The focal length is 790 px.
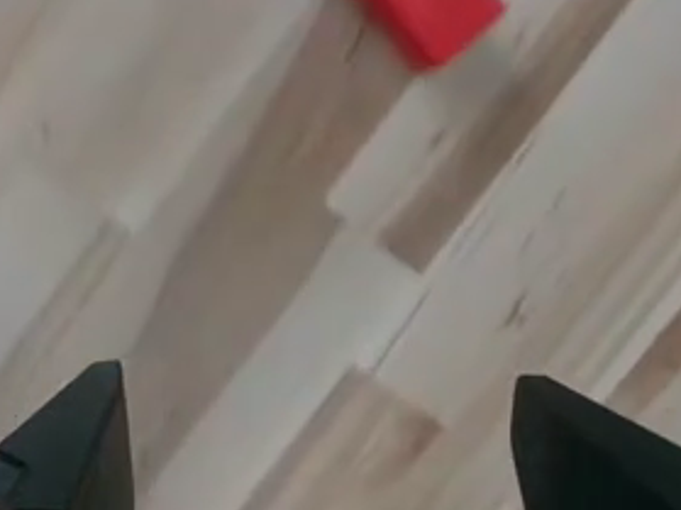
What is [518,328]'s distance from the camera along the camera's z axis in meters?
0.294

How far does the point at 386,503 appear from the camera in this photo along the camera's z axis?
30.0 centimetres

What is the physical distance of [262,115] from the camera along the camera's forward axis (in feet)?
0.883

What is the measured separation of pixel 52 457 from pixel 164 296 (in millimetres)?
207

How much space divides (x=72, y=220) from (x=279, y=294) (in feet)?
0.248

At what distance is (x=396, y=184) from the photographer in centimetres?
27.9

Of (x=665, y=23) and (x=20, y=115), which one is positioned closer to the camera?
(x=20, y=115)

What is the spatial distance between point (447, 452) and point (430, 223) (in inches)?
3.47

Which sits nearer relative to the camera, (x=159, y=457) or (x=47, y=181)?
(x=47, y=181)

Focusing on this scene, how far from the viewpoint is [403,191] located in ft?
0.918

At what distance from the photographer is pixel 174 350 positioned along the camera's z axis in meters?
0.280

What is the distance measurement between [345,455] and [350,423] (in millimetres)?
13

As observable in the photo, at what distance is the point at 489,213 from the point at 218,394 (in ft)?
0.384

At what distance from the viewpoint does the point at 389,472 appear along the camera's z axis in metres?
0.298

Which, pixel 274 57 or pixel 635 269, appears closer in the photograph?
pixel 274 57

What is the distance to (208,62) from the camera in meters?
0.264

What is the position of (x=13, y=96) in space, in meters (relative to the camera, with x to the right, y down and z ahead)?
(-0.108, -0.052, 0.258)

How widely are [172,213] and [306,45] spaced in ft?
0.239

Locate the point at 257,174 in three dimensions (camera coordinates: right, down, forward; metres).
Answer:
(-0.029, -0.028, 0.273)

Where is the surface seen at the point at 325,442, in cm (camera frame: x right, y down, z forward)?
(-0.6, 7.0, 29.2)

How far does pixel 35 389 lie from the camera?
0.276 metres
